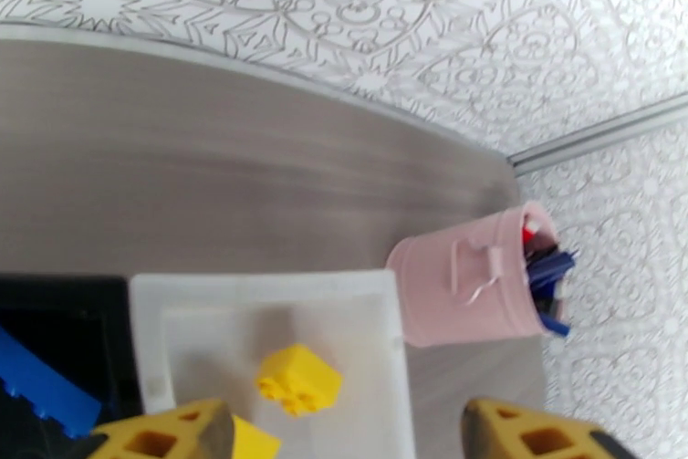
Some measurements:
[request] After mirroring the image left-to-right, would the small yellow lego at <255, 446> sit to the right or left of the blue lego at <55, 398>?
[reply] left
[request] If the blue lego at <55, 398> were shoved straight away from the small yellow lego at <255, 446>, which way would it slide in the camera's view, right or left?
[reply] left
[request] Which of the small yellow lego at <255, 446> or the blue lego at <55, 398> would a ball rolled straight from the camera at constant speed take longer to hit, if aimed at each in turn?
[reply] the small yellow lego
